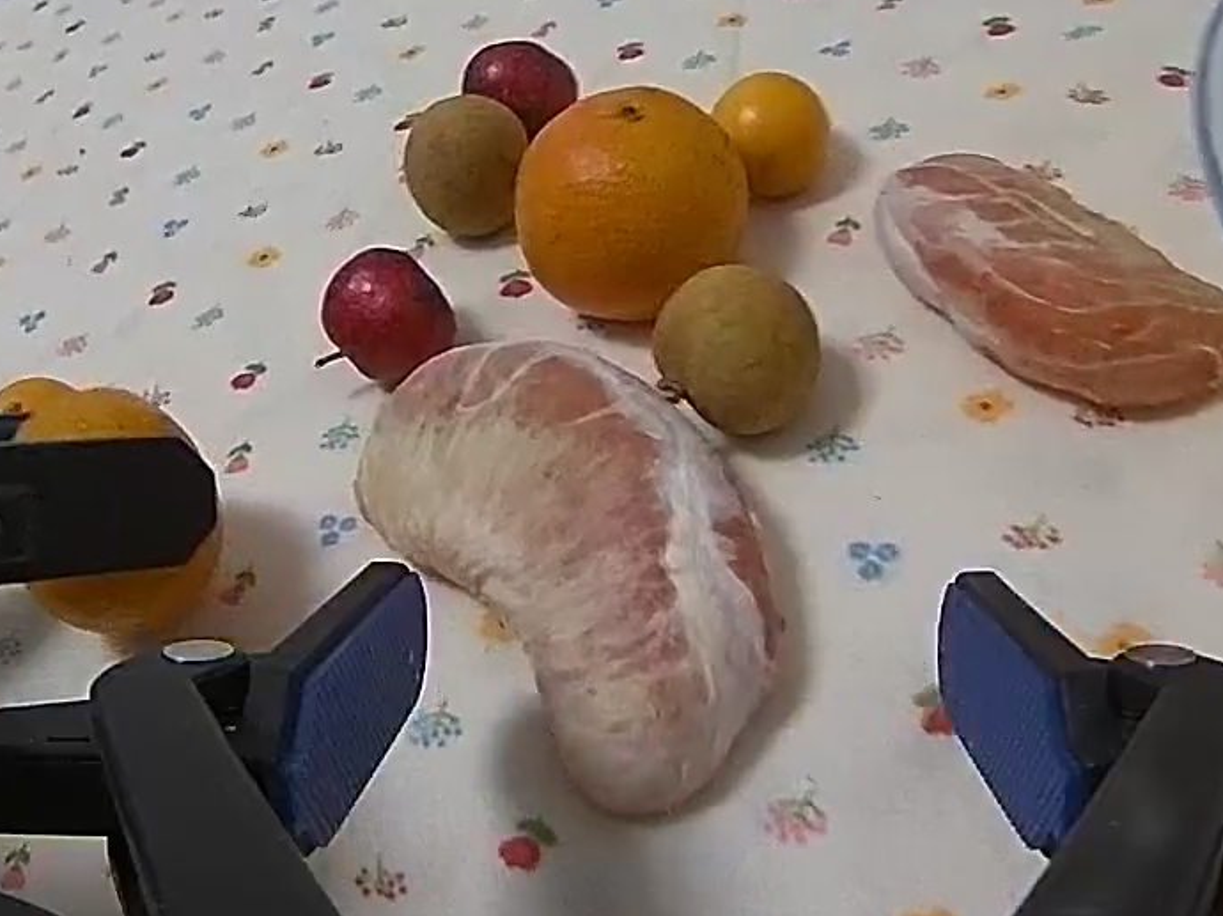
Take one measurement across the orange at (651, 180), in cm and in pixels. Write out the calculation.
Actual size: about 4.1 cm
Opposite edges: (531, 273), (718, 129)
Size in pixels = sqrt((718 - 531)^2 + (273 - 129)^2) = 236 px
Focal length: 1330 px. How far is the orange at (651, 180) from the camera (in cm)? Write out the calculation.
Depth = focal length * actual size / size in pixels = 1330 * 4.1 / 236 = 23.1 cm
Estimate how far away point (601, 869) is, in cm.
15.5
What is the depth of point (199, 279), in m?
0.283
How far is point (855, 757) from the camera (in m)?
0.161
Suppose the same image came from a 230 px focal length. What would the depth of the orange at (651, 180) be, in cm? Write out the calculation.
Depth = focal length * actual size / size in pixels = 230 * 4.1 / 236 = 4.0 cm
